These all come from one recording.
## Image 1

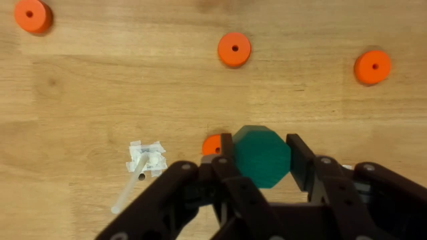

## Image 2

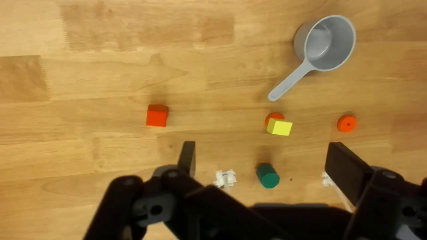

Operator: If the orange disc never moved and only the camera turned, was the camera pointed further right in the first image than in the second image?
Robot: yes
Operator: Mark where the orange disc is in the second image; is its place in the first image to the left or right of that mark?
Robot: left
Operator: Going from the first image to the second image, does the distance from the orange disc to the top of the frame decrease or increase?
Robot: increase
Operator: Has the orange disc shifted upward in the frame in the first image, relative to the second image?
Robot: yes
